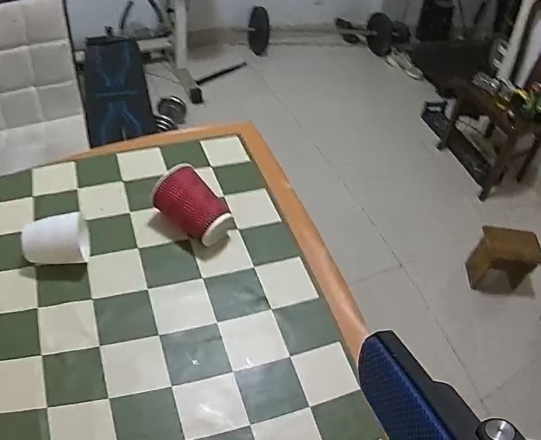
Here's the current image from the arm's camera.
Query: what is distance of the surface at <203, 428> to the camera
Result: approximately 48.3 cm
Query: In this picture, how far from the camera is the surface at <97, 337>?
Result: approximately 53.2 cm
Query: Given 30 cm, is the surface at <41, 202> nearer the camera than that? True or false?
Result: false
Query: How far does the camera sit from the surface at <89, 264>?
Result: approximately 60.4 cm
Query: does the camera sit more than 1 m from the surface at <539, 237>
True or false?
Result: true
